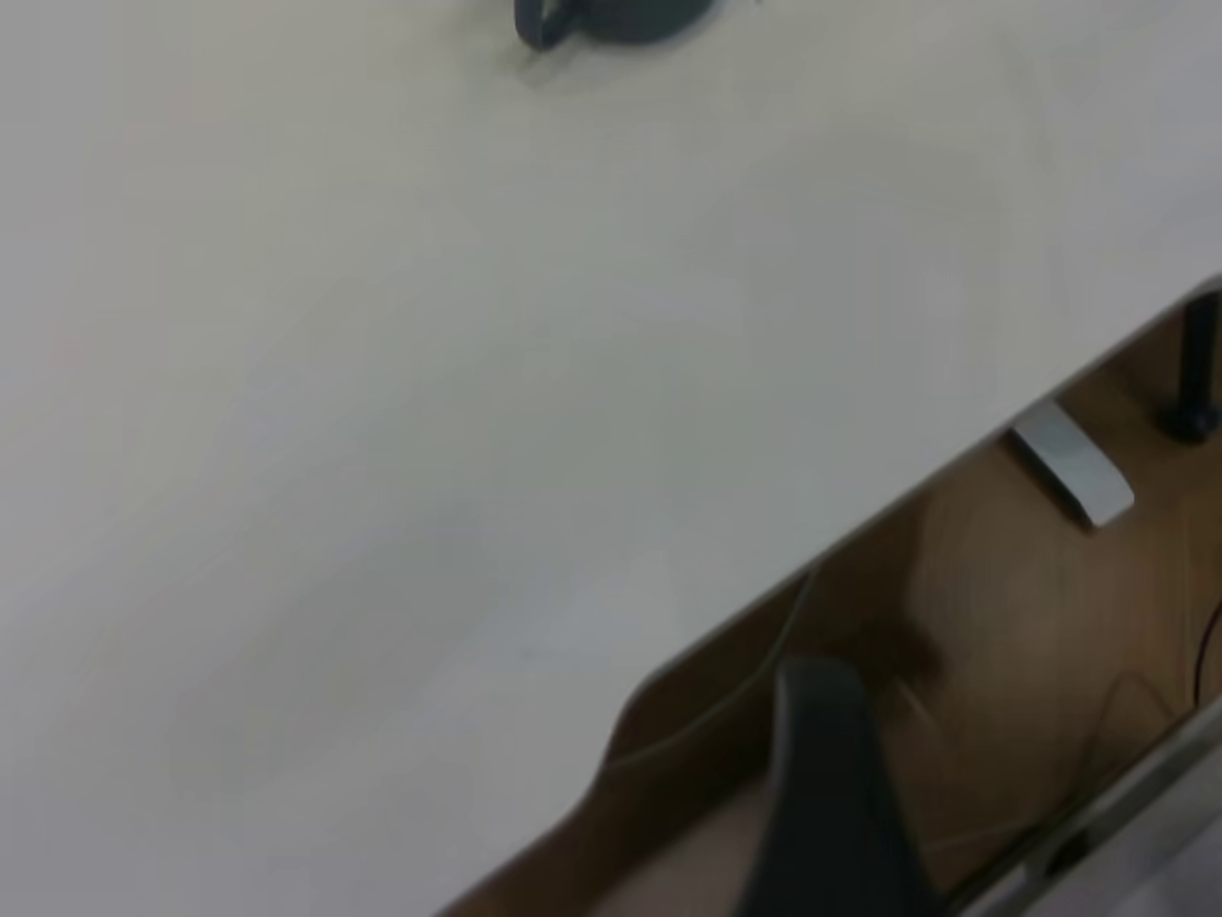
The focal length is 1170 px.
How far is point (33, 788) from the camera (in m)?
0.447
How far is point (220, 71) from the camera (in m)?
0.563
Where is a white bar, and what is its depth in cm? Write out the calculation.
Position in the image: (1074, 465)
Endpoints: (1047, 487), (1095, 443)
Size in the image = √((1095 − 1047)² + (487 − 443)²) = 65 px
Actual size ≈ 7.5 cm
Distance = focal length × actual size ÷ size in the image = 1170 × 7.5 ÷ 65 = 135.0 cm
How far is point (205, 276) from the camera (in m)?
0.524
